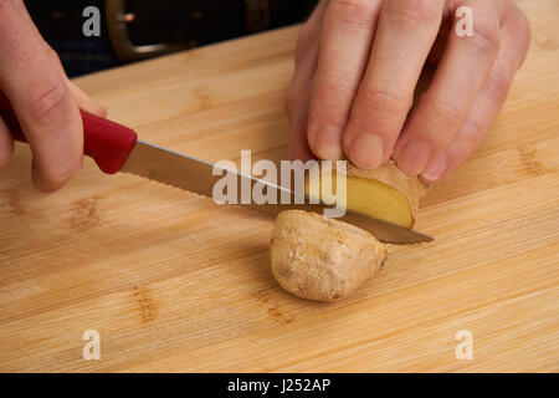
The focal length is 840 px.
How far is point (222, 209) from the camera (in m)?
0.291
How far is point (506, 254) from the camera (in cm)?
26.7
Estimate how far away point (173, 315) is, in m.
0.260
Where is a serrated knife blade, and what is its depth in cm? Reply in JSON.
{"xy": [206, 179], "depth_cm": 28.2}
